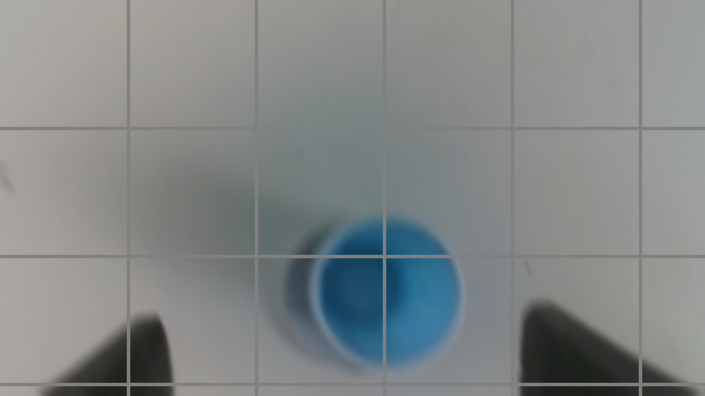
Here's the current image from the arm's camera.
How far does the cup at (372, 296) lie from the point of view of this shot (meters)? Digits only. 0.333
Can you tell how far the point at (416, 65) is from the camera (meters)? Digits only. 0.369
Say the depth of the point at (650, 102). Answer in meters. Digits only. 0.392
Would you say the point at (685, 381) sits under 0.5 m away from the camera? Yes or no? yes
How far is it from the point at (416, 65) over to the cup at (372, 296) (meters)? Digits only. 0.148
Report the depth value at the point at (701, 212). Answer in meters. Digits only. 0.384
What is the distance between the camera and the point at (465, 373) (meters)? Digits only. 0.339
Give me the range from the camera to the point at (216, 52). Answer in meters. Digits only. 0.350
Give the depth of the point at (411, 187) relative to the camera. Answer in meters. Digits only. 0.356
